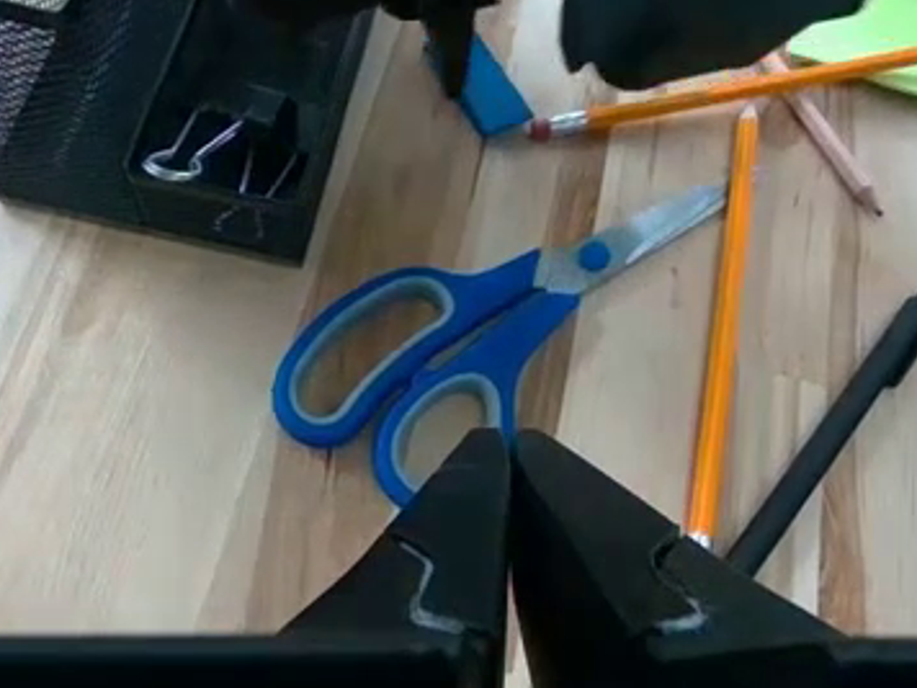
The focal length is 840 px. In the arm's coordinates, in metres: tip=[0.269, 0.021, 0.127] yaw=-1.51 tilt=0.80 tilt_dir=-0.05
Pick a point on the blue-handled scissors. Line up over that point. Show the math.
Blue-handled scissors: at (454, 338)
Going straight down, the gripper lands at: (428, 608)
Gap right in the picture ≈ 0.007 m
Gap up in the picture ≈ 0.081 m
Picture right, in the arm's axes = (cos(yaw), sin(yaw)) = (cos(-1.51), sin(-1.51)) = (0.061, -0.998)
Picture up, in the arm's axes = (-sin(yaw), cos(yaw)) = (0.998, 0.061)
Move = gap right × picture right + gap up × picture up = 0.007 × (0.061, -0.998) + 0.081 × (0.998, 0.061) = (0.081, -0.002) m
New position = tip + move = (0.269, 0.021) + (0.081, -0.002) = (0.350, 0.019) m
Distance to move = √(0.081² + (-0.002)²) = 0.081 m
Lined up already (within 0.02 m)? 0.081 ≥ 0.02, so no
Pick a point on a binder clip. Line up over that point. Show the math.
Binder clip: at (207, 135)
Going straight down, the gripper lands at: (428, 608)
Gap right in the picture ≈ -0.075 m
Gap up in the picture ≈ 0.141 m
Picture right, in the arm's axes = (cos(yaw), sin(yaw)) = (cos(-1.51), sin(-1.51)) = (0.061, -0.998)
Picture up, in the arm's axes = (-sin(yaw), cos(yaw)) = (0.998, 0.061)
Move = gap right × picture right + gap up × picture up = -0.075 × (0.061, -0.998) + 0.141 × (0.998, 0.061) = (0.136, 0.083) m
New position = tip + move = (0.269, 0.021) + (0.136, 0.083) = (0.405, 0.104) m
Distance to move = √(0.136² + 0.083²) = 0.159 m
Lined up already (within 0.02 m)? 0.159 ≥ 0.02, so no
